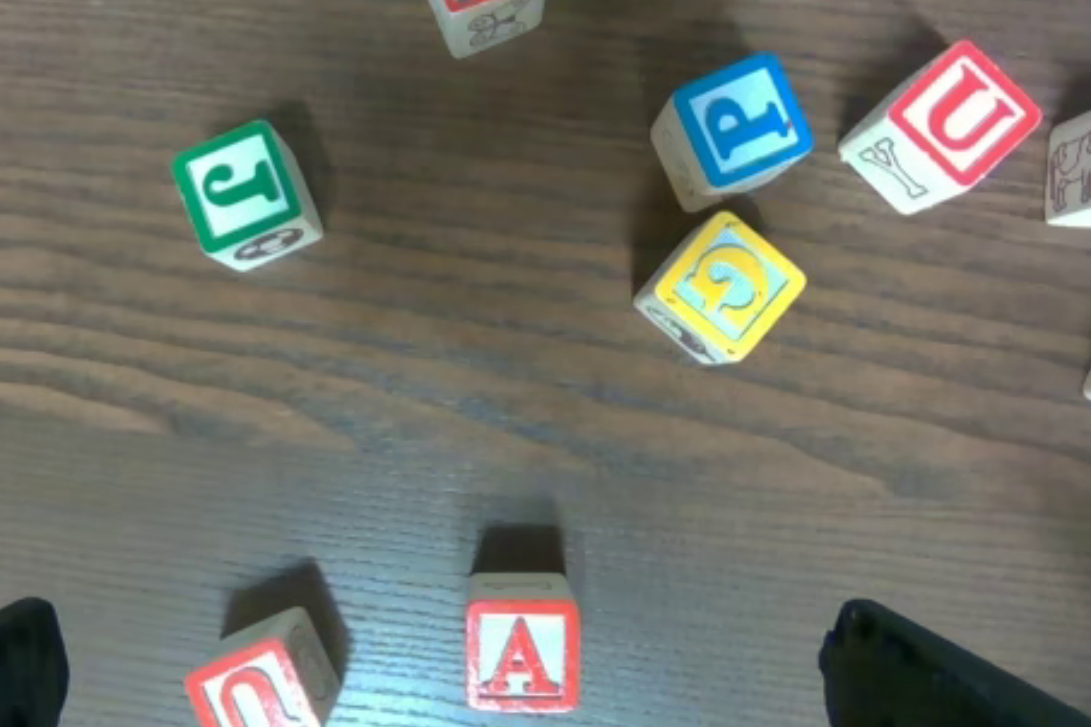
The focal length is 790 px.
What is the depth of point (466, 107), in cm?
24.2
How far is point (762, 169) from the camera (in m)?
0.207
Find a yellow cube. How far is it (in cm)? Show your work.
Position in the image: (721, 287)
Endpoints: (673, 250), (768, 333)
Size in pixels = √((768 - 673)² + (333 - 250)²) = 126 px
True size ≈ 3.3 cm
Depth = focal length × true size / size in pixels = 790 × 3.3 / 126 = 20.7 cm
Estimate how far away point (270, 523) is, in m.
0.243
